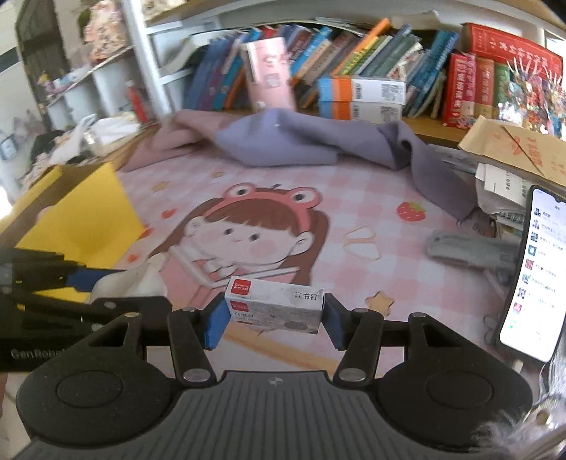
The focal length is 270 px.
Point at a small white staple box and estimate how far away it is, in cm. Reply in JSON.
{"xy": [276, 306], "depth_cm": 12.6}
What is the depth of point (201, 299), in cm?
25.1
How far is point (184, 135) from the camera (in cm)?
47.8
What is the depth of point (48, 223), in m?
0.21
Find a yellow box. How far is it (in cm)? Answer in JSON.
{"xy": [78, 216], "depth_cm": 24.8}
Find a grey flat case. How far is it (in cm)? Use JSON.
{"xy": [471, 248], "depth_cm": 21.1}
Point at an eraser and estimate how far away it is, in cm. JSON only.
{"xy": [131, 280], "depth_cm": 15.5}
